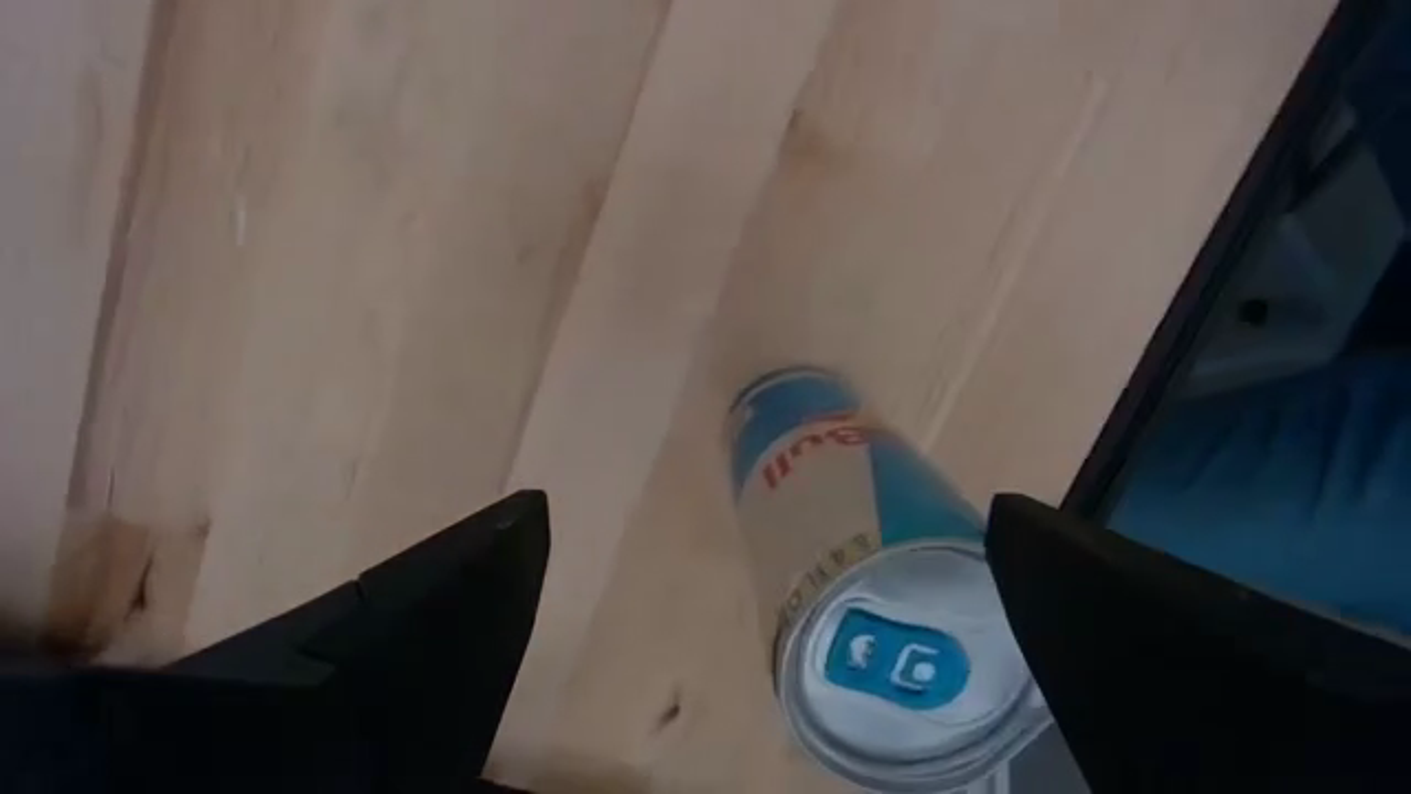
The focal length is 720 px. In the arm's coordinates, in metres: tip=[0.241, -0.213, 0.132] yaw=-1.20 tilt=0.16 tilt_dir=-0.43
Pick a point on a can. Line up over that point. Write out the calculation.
Can: at (913, 706)
Where the gripper would land: (693, 364)
Gap right in the picture ≈ 0.027 m
Gap up in the picture ≈ -0.040 m
Picture right, in the arm's axes = (cos(yaw), sin(yaw)) = (cos(-1.20), sin(-1.20)) = (0.362, -0.932)
Picture up, in the arm's axes = (-sin(yaw), cos(yaw)) = (0.932, 0.362)
Move = gap right × picture right + gap up × picture up = 0.027 × (0.362, -0.932) + (-0.040) × (0.932, 0.362) = (-0.028, -0.040) m
Goal = tip + move = (0.241, -0.213) + (-0.028, -0.040) = (0.213, -0.253) m
Length of the move = √((-0.028)² + (-0.040)²) = 0.049 m
Lined up before moving (within 0.02 m)? 0.049 ≥ 0.02, so no
